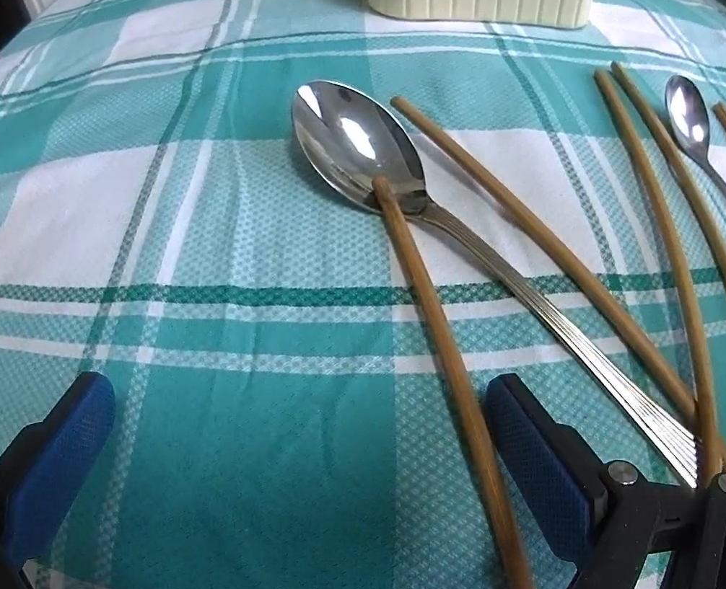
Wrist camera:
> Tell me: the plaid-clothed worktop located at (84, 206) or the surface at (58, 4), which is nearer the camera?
the plaid-clothed worktop located at (84, 206)
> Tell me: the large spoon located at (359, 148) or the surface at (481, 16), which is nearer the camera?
the large spoon located at (359, 148)
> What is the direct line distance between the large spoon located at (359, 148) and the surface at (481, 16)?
16.8 cm
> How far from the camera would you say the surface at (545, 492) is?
8.3 cm
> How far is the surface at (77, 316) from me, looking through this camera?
13.1 cm
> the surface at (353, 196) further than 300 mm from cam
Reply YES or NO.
NO
